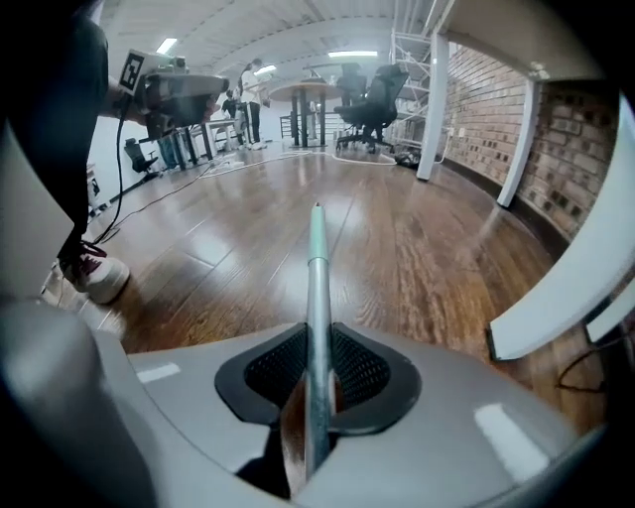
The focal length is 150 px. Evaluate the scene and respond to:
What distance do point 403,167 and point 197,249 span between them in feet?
3.573

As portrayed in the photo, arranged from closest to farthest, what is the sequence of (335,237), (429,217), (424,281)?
(424,281)
(335,237)
(429,217)

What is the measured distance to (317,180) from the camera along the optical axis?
52.3cm

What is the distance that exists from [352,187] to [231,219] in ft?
1.222

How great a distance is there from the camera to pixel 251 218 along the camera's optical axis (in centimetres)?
32.1

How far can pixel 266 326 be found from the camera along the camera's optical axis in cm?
14.7

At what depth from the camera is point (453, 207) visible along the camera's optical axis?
378 millimetres

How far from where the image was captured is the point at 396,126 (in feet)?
8.022

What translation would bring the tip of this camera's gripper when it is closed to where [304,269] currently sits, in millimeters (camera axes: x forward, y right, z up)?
(101, -13, 25)

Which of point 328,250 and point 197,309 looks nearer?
point 197,309

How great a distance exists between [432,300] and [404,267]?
6.2cm

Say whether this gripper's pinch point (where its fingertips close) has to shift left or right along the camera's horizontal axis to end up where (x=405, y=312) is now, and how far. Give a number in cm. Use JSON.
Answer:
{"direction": "right", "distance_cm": 10.9}

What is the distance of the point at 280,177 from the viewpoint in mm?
579

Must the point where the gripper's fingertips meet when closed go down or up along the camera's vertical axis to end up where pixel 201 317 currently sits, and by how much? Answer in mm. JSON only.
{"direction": "down", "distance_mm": 31}

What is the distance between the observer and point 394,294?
17.4cm

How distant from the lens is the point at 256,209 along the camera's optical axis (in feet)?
1.164

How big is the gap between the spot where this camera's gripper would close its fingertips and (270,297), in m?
0.086

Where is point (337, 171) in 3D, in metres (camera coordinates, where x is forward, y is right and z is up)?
(0.636, 0.088, 0.358)

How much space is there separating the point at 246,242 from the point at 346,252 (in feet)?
0.580

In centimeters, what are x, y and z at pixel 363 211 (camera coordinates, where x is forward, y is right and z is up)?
(33.4, 10.5, 8.8)

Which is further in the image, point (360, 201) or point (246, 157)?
point (246, 157)

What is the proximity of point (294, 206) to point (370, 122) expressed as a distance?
1647 millimetres

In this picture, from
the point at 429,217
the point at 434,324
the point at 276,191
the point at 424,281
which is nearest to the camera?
the point at 434,324

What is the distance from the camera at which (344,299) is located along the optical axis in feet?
0.566

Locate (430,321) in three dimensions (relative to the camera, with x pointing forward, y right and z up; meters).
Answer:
(0.142, 0.130, -0.085)

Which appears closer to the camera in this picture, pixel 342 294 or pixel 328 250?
pixel 342 294

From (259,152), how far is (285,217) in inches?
67.66
